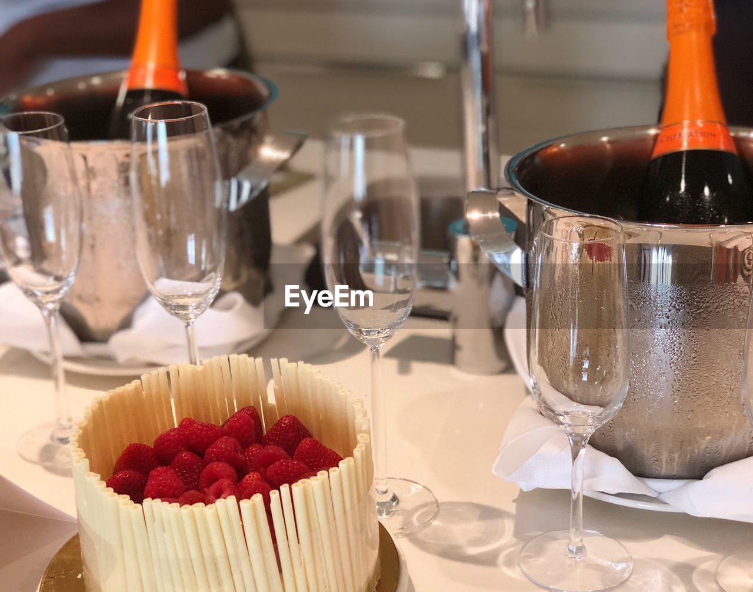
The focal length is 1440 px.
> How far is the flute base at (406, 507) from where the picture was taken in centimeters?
79.9
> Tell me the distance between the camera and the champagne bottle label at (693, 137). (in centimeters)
86.6
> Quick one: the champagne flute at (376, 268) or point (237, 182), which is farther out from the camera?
point (237, 182)
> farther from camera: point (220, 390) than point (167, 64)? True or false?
False
